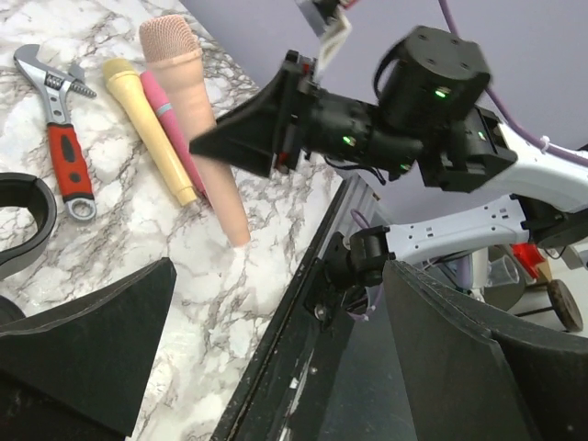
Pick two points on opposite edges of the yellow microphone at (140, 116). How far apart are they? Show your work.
True size ~ 23.1 cm
Edge pixels: (112, 59), (184, 205)
Size in the image = sqrt((184 - 112)**2 + (205 - 59)**2) = 163 px
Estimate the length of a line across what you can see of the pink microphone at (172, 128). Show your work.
True size ~ 20.6 cm
Edge pixels: (144, 71), (205, 195)
Size in the image = sqrt((205 - 144)**2 + (195 - 71)**2) = 138 px
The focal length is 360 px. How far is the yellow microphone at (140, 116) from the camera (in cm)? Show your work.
Distance from the camera = focal length * true size / size in the image = 360 * 23.1 / 163 = 51.0 cm
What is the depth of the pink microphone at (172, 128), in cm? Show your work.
Distance from the camera = focal length * true size / size in the image = 360 * 20.6 / 138 = 53.7 cm
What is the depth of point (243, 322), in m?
0.526
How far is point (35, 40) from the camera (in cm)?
48.9
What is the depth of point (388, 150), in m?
0.320
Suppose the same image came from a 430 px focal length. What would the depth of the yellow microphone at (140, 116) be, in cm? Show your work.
Distance from the camera = focal length * true size / size in the image = 430 * 23.1 / 163 = 60.9 cm
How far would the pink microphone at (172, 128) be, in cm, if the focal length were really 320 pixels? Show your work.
Distance from the camera = focal length * true size / size in the image = 320 * 20.6 / 138 = 47.8 cm
